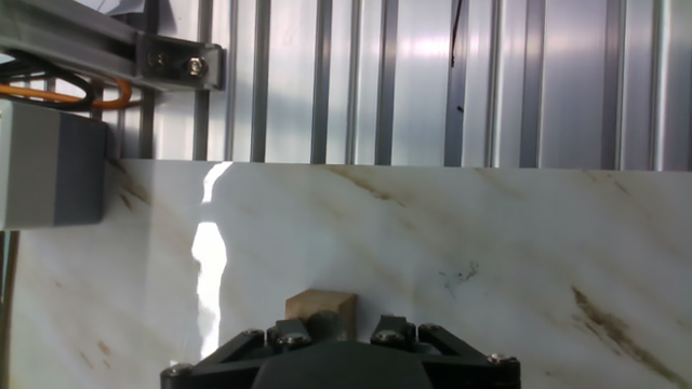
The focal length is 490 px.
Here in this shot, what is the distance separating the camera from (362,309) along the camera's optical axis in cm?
28.3

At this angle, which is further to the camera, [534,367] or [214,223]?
[214,223]

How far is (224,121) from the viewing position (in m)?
0.309

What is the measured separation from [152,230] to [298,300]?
0.388 feet

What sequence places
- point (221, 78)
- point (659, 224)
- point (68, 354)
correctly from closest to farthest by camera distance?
point (659, 224), point (221, 78), point (68, 354)

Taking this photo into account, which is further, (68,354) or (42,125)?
(68,354)

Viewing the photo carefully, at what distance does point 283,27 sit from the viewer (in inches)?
11.82

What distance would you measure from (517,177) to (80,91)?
28.6 cm

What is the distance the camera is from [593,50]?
258mm

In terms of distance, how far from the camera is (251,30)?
0.306m

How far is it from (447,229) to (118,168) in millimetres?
217

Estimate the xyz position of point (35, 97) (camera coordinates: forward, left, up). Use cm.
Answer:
(33.7, 21.6, 6.4)

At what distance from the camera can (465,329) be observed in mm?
268

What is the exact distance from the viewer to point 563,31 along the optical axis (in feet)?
0.860

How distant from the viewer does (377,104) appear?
28.5 cm

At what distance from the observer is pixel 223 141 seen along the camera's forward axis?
12.17 inches

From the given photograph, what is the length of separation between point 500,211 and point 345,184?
8.8 cm

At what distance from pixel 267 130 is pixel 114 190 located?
0.114 m

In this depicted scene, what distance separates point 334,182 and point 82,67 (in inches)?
5.83

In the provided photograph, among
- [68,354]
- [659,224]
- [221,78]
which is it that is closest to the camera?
[659,224]

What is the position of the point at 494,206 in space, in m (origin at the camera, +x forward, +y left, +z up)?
(0.266, -0.079, -0.009)

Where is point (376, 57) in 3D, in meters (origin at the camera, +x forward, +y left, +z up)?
(0.287, -0.016, 0.078)

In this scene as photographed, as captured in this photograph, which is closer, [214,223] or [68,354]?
[214,223]
